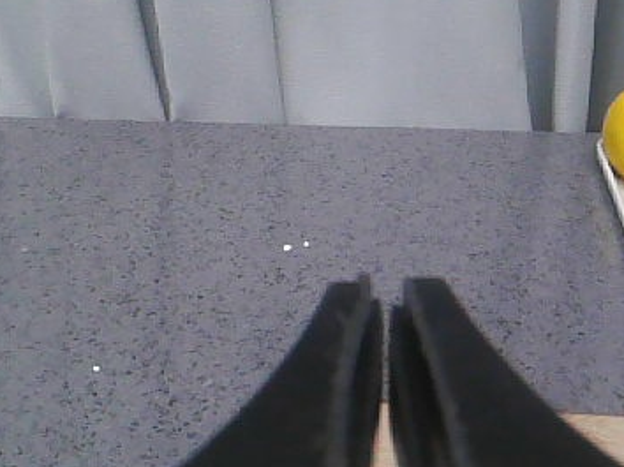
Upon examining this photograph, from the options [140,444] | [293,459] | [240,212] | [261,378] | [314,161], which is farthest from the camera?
[314,161]

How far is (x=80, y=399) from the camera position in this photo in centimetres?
40.4

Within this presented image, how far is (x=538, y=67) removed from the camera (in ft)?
2.08

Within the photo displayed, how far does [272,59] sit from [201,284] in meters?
0.22

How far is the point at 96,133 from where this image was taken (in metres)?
0.65

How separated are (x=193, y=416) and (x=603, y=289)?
0.22 m

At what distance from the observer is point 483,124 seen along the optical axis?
25.71 inches

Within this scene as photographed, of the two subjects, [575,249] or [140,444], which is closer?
[140,444]

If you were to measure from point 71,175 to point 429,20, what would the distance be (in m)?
0.27

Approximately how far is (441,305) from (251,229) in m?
0.42

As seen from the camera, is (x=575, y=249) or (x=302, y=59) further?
(x=302, y=59)

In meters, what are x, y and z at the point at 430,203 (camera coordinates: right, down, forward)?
(0.076, -0.019, 0.551)

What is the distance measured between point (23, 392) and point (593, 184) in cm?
36.8

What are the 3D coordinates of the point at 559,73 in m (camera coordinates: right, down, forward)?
(0.186, -0.120, 0.630)

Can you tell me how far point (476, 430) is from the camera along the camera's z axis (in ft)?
0.26

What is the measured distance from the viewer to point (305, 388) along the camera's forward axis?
0.294ft

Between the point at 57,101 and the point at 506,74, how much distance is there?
13.40 inches

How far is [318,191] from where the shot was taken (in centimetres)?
57.0

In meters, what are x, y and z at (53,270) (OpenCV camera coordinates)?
(-0.140, 0.019, 0.493)

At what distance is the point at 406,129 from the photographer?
65.5 cm

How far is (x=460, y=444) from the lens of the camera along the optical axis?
7.8cm

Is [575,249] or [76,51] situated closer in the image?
[575,249]

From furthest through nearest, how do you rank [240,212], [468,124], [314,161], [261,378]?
[468,124] → [314,161] → [240,212] → [261,378]
